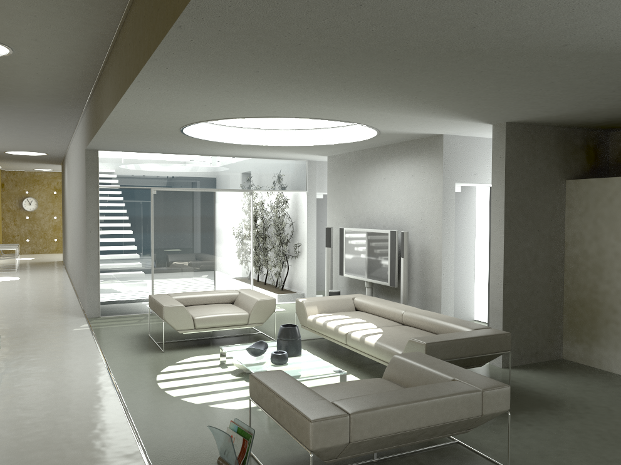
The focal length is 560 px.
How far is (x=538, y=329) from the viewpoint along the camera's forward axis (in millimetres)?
6340

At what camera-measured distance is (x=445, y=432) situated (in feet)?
11.8

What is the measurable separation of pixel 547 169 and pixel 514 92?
2092mm

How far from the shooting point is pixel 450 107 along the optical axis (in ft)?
17.0

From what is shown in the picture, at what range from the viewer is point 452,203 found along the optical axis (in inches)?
278

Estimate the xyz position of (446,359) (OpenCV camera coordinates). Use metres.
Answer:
(1.21, 1.14, 4.96)

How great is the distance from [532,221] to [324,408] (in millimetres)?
4052

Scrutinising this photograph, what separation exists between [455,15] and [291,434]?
2.48 meters

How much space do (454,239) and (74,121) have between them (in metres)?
6.88

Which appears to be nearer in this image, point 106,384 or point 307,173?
point 106,384

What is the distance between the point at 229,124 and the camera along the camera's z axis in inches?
310

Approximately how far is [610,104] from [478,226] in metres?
2.74

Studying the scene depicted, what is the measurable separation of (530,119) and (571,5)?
3.41m

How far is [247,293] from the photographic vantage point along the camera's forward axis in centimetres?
773

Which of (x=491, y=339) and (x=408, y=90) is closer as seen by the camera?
(x=408, y=90)

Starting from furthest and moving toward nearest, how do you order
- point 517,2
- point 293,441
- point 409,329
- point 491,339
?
point 409,329 > point 491,339 > point 293,441 > point 517,2

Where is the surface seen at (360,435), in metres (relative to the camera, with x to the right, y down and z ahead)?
(0.28, 1.16, 3.16)

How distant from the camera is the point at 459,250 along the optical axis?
7347mm

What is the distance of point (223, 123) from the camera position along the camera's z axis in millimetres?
7805

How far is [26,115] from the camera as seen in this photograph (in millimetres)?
9241

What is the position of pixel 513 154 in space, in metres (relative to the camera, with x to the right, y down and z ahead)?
(2.23, -0.85, 6.08)

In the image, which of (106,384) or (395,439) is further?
(106,384)

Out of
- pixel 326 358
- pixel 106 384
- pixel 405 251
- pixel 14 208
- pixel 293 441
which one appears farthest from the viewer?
pixel 14 208
